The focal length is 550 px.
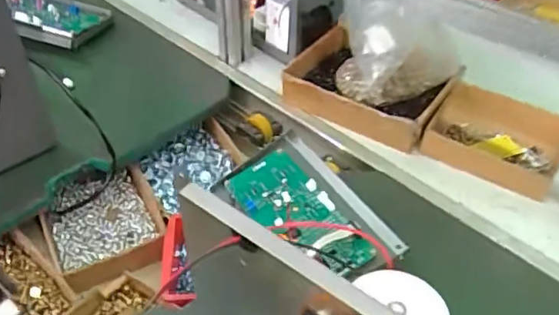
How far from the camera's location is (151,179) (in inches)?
31.13

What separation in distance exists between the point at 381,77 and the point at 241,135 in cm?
23.0

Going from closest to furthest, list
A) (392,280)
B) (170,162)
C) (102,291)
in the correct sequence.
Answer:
(392,280) → (102,291) → (170,162)

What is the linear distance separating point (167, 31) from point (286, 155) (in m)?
0.39

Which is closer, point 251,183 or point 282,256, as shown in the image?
point 282,256

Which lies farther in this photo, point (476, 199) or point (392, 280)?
point (476, 199)

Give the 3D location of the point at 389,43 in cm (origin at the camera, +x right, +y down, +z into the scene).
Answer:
(14.6, -15.0, 74.7)

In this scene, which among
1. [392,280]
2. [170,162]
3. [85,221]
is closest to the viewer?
[392,280]

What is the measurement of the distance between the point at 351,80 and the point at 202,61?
0.27m

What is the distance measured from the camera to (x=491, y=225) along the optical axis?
0.69 metres

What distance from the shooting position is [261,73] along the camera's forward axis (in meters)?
0.91

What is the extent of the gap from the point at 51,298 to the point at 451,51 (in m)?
0.63

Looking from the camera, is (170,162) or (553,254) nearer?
(553,254)

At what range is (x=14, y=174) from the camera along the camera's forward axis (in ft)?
2.27

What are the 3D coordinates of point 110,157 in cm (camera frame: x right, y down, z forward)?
(-23.0, 0.0, 74.6)

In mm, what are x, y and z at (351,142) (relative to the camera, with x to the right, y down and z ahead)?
(103, -22, 800)

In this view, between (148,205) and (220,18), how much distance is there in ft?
1.20

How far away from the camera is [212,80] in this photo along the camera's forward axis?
3.123 ft

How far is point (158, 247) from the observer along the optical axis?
2.341 feet

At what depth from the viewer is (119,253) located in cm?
71.4

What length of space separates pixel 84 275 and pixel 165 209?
13.8cm

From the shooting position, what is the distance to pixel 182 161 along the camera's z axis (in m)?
0.84

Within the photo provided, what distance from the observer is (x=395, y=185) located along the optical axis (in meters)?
0.74
